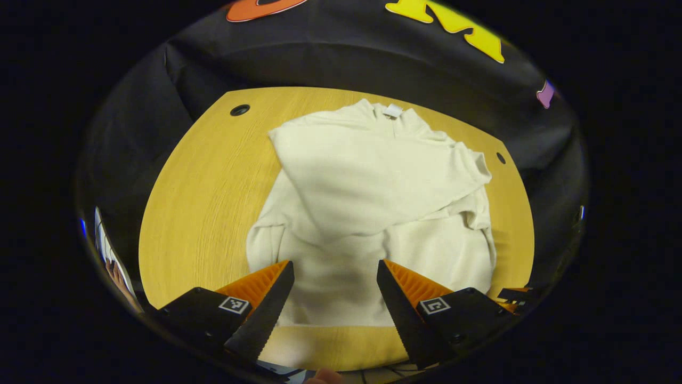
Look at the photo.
range to point (362, 89): 0.34 meters
point (390, 83) to point (246, 83) dist: 0.38 meters
line length point (447, 110) to point (430, 82): 0.12 meters
point (454, 104) or point (430, 82) farther away: Point (454, 104)
depth of point (246, 83): 0.31 meters
